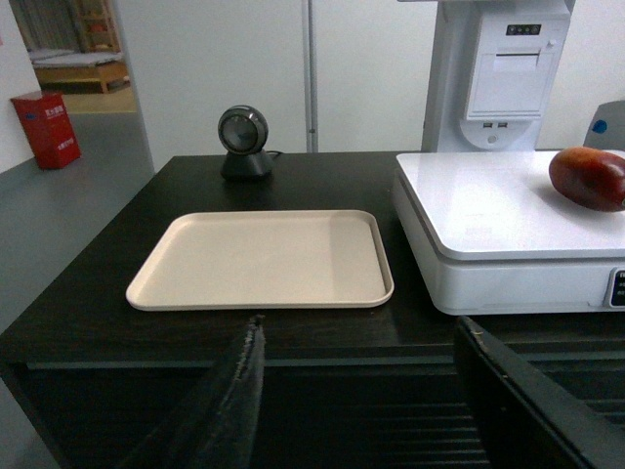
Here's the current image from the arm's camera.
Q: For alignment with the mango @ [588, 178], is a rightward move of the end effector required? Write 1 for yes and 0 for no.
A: 1
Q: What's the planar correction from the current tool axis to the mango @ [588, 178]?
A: You'd move 268 mm right and 78 mm down.
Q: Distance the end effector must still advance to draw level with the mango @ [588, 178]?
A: 306 mm more.
